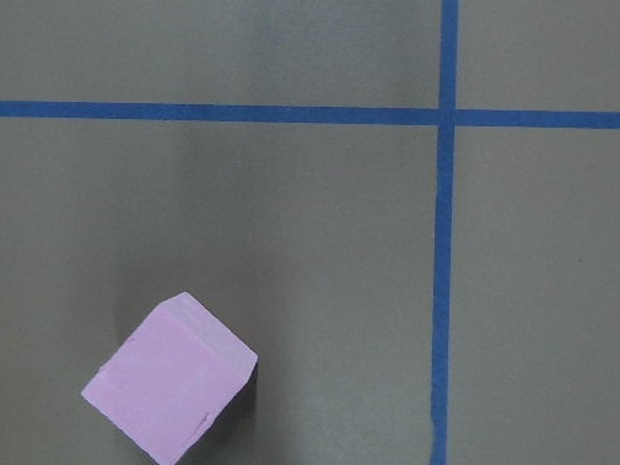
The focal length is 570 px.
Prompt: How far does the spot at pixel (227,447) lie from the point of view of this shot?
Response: roughly 34.5 cm

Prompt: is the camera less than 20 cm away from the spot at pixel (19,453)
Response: no

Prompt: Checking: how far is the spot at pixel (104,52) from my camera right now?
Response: roughly 34.4 cm

